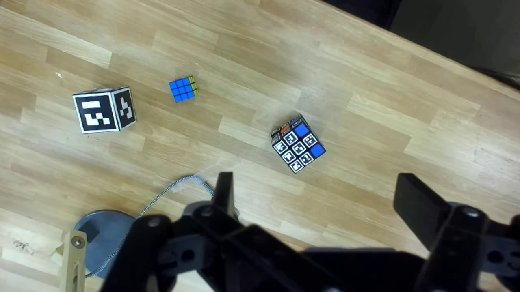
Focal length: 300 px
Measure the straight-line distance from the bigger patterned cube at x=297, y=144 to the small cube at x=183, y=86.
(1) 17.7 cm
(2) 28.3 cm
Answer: (1) 17.7 cm
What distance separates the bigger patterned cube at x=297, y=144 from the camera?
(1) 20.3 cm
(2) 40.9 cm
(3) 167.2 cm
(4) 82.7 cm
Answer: (2) 40.9 cm
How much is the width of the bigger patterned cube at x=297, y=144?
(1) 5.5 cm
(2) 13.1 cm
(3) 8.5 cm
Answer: (1) 5.5 cm
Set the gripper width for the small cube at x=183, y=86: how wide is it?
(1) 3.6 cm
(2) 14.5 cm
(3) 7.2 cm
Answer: (1) 3.6 cm
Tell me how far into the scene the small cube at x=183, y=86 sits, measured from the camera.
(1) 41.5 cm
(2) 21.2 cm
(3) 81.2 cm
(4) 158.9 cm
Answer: (1) 41.5 cm
